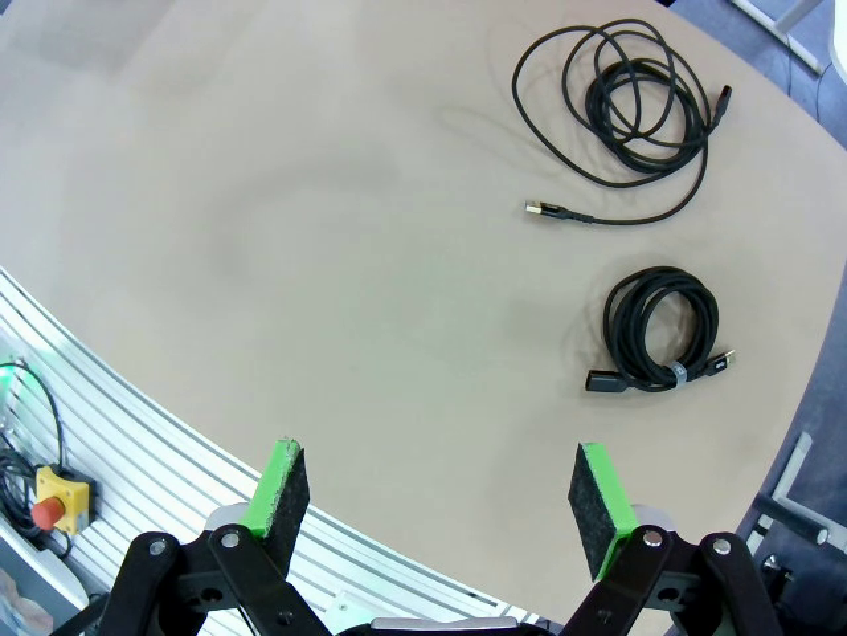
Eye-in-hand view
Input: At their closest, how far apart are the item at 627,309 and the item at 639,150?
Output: 4 centimeters
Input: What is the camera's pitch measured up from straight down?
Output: 3°
